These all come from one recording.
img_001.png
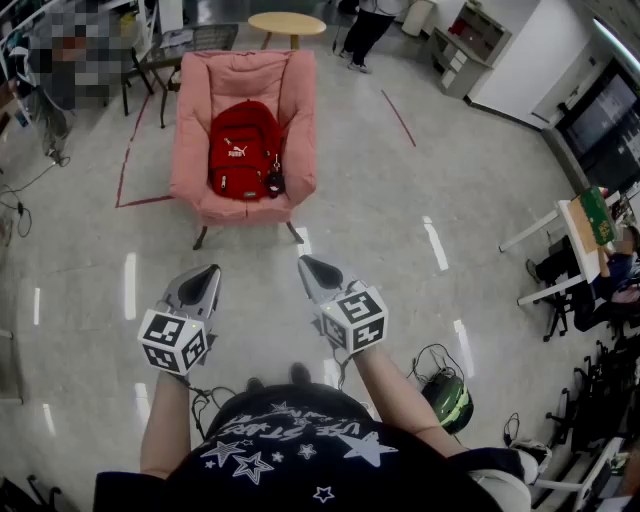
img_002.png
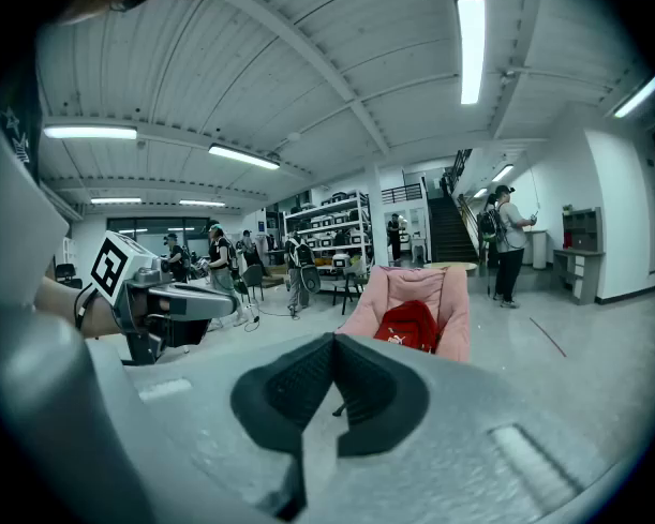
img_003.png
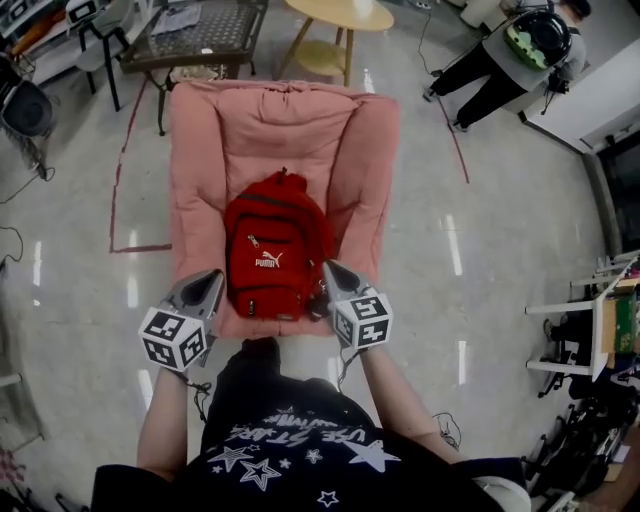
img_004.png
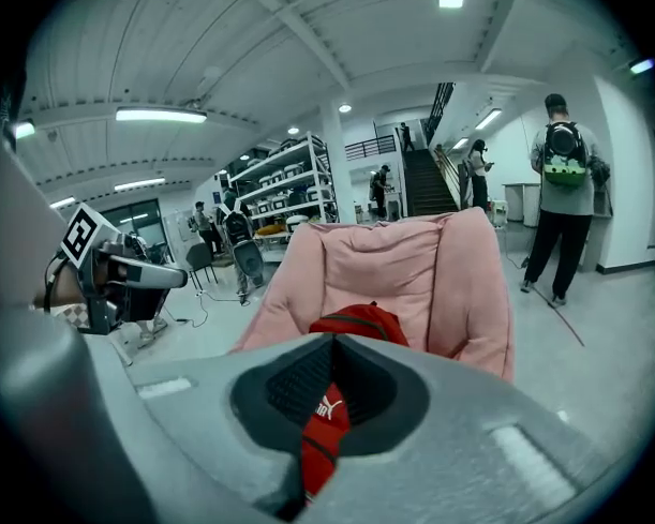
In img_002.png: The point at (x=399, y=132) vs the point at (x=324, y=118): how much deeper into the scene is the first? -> The gap is 0.37 metres.
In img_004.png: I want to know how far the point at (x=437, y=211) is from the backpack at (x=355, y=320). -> The distance is about 4.56 metres.
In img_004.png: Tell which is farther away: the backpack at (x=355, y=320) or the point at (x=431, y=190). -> Farther: the point at (x=431, y=190)
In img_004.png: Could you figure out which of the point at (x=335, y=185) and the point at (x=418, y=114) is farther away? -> Farther: the point at (x=418, y=114)
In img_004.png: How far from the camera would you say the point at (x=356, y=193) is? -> Estimated at 5.33 metres.
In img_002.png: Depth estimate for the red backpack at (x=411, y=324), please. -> Maybe 0.81 metres.
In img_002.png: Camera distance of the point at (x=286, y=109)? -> 1.64 metres, roughly.
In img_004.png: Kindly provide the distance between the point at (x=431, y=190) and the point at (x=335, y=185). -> That's roughly 3.26 metres.
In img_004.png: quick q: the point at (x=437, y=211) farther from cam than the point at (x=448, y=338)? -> yes
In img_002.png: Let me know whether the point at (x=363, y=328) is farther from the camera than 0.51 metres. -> yes
